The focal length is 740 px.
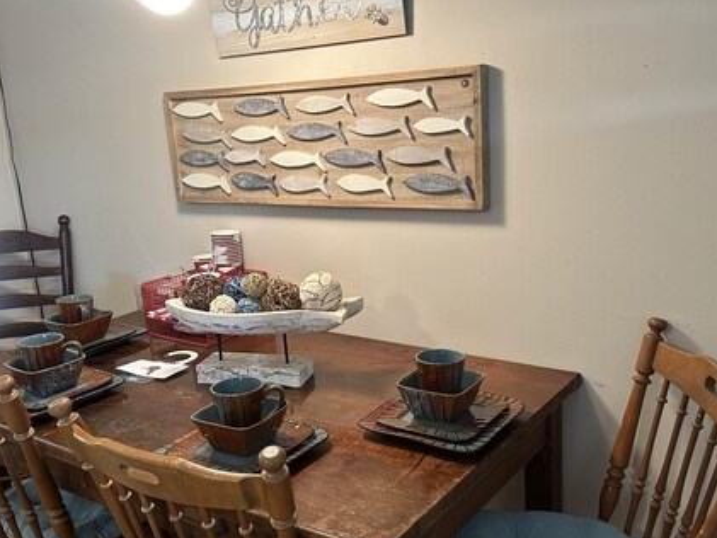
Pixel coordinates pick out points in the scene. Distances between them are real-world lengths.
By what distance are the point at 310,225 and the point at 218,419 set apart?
33.2 inches

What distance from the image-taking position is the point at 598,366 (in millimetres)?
1700

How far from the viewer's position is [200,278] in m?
1.81

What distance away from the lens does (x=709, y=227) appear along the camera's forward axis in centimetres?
150

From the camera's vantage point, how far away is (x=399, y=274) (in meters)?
1.96

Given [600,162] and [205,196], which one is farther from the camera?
[205,196]

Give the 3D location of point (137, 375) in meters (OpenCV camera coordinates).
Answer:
(-0.55, 0.26, 1.83)

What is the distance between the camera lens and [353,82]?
1877 mm

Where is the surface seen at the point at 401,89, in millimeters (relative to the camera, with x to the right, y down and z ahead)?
(102, -429, 1807)

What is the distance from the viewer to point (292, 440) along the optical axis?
138 centimetres

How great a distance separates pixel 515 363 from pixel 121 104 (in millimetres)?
1503

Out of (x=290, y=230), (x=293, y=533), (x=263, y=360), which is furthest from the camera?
(x=290, y=230)

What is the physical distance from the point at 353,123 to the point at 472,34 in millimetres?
369

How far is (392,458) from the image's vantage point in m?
1.36

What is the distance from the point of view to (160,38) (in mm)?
2266

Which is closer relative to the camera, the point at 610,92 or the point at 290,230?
the point at 610,92

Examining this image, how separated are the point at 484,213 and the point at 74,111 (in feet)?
5.08

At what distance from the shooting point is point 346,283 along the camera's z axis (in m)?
2.06

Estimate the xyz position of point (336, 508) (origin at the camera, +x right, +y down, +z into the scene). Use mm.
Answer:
(-36, 393, 1199)

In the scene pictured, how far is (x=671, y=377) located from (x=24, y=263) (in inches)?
91.3

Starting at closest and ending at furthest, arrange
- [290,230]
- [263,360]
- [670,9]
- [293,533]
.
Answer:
1. [293,533]
2. [670,9]
3. [263,360]
4. [290,230]

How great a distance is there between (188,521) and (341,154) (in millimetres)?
1010

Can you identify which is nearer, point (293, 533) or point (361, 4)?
point (293, 533)
